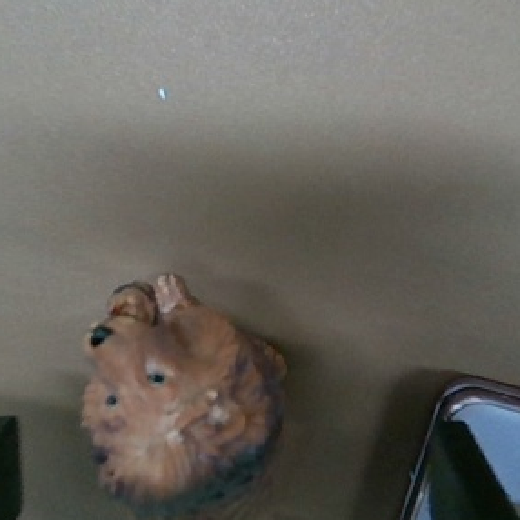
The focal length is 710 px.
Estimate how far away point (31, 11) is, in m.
0.17
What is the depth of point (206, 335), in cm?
11.5
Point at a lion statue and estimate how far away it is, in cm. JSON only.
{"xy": [179, 408], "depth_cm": 10.5}
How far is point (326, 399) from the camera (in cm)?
18.1
